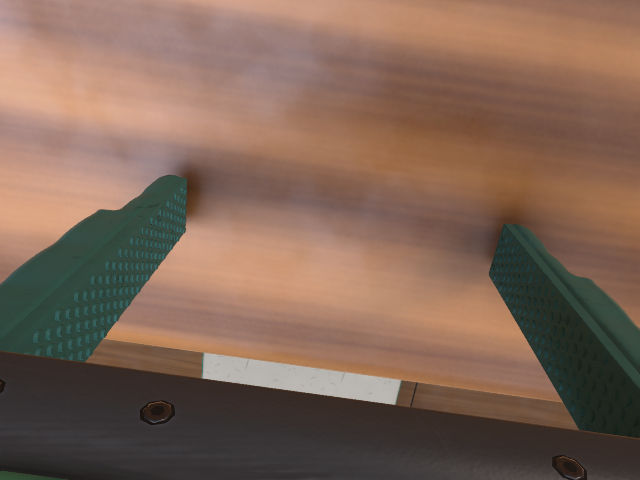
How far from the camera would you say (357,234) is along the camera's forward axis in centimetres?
21.8

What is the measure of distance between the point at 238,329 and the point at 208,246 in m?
0.044

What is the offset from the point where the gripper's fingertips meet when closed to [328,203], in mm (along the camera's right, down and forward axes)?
(-5, -10, 5)

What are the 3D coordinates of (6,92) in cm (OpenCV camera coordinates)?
(-12.5, -5.9, 20.1)

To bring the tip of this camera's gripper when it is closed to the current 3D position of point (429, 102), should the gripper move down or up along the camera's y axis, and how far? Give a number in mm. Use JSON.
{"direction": "up", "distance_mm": 48}

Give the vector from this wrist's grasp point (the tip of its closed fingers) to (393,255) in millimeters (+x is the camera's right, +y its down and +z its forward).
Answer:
(23, 12, 13)

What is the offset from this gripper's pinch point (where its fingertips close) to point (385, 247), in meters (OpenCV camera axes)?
(0.020, 0.009, 0.012)

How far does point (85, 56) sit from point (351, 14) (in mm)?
103

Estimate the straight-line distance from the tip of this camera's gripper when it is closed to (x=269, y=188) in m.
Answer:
0.035

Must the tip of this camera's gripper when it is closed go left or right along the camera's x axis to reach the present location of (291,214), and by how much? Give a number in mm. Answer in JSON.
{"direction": "left", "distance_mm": 21}

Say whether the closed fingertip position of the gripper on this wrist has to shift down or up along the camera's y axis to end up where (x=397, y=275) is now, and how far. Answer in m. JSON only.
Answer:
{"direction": "down", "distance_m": 0.021}

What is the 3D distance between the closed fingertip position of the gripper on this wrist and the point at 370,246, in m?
0.020

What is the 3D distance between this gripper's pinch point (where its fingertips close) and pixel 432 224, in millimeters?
40

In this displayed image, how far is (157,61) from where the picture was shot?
19.4 centimetres

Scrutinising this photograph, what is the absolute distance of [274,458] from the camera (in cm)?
6.6

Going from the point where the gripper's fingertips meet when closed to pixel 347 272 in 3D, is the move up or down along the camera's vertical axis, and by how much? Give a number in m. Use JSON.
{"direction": "down", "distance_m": 0.020}

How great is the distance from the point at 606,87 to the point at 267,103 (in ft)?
0.425

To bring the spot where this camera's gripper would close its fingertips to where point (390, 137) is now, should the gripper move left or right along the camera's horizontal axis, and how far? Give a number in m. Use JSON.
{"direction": "right", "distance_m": 0.019}

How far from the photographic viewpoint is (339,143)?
0.667ft

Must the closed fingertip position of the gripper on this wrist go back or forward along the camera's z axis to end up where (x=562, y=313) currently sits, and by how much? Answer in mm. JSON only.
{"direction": "back", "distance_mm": 60}
